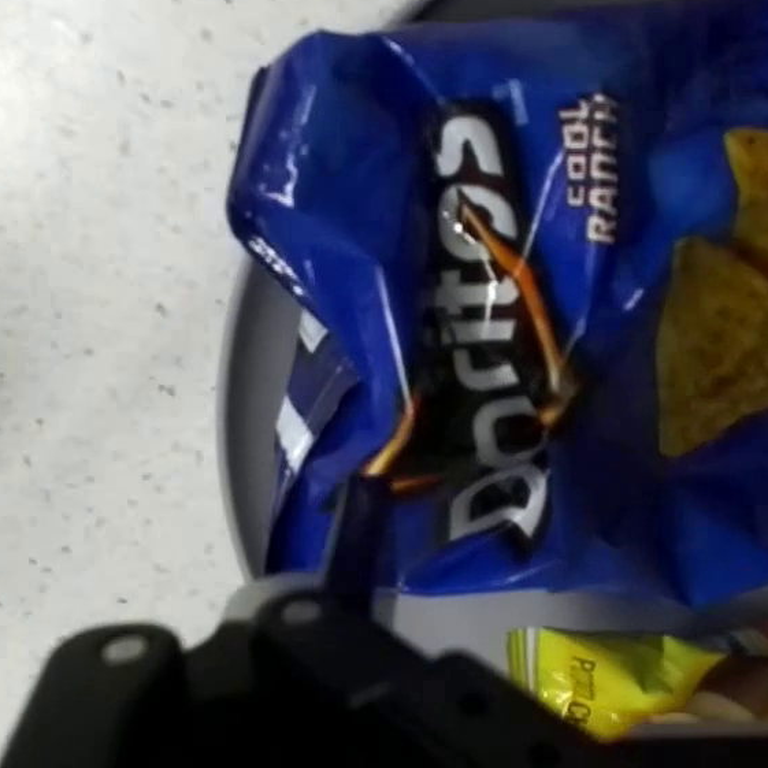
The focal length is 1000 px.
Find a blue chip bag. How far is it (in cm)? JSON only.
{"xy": [579, 210], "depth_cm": 16.1}
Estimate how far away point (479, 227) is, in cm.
16.7
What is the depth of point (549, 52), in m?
0.161
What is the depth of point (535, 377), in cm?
16.9
